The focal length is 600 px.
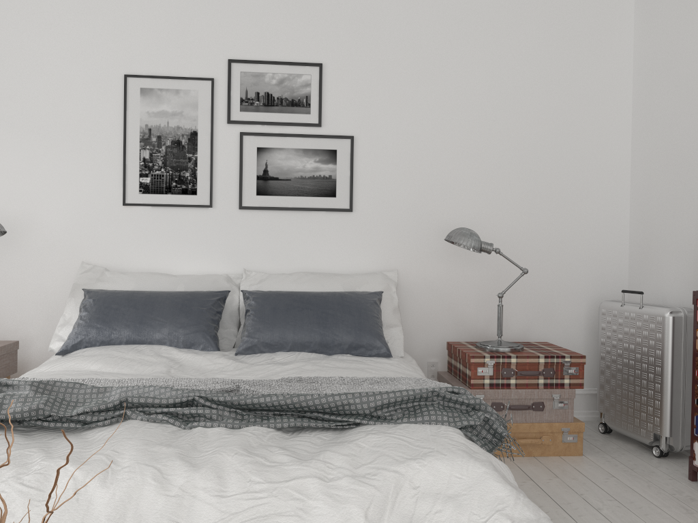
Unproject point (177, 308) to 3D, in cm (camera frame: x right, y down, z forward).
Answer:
(-92, 25, 323)

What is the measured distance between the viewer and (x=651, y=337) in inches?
132

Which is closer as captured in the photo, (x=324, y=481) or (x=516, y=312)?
(x=324, y=481)

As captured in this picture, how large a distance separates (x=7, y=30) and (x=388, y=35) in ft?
7.68

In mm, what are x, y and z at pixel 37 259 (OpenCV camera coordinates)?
(-1913, -15, 3716)

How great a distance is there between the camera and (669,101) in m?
3.65

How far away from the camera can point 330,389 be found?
2290mm

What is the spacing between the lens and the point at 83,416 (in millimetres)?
1955

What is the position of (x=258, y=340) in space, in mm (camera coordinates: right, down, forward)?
(-474, 414, 3151)

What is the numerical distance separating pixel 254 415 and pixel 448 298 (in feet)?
7.12

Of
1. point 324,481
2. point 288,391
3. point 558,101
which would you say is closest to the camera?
point 324,481

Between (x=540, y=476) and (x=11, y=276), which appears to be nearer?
(x=540, y=476)

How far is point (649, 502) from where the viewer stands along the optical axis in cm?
270

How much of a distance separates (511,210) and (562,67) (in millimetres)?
1005

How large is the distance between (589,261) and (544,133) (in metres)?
0.91

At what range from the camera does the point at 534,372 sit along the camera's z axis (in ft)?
10.7

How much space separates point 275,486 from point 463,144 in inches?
114

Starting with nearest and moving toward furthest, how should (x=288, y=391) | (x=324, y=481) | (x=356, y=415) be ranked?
(x=324, y=481)
(x=356, y=415)
(x=288, y=391)

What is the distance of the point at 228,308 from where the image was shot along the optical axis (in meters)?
3.53

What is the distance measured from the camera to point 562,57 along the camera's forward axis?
13.1 feet

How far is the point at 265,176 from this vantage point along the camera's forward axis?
3828 millimetres

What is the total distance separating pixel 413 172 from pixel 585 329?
1563 millimetres

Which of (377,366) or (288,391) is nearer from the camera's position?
(288,391)
